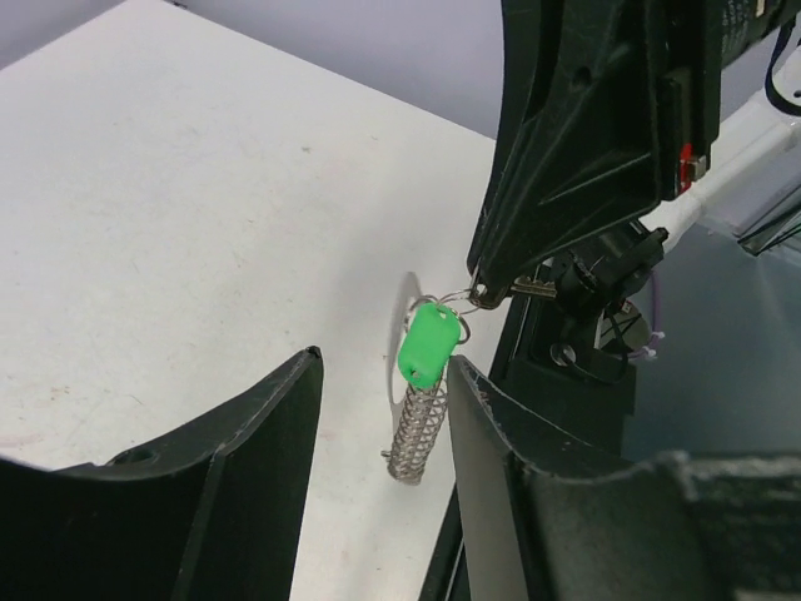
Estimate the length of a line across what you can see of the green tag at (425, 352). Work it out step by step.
Physical span ≈ 3.7 cm
Edge pixels: (412, 385), (445, 307)
Span in pixels = sqrt((445 - 412)^2 + (385 - 307)^2) = 85 px
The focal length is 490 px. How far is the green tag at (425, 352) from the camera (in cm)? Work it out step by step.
Depth = focal length * physical span / span in pixels = 490 * 3.7 / 85 = 21.3 cm
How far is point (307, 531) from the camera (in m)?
0.402
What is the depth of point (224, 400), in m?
0.447
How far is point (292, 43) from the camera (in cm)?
79.2
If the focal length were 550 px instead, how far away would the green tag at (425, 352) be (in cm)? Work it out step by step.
Depth = focal length * physical span / span in pixels = 550 * 3.7 / 85 = 23.9 cm
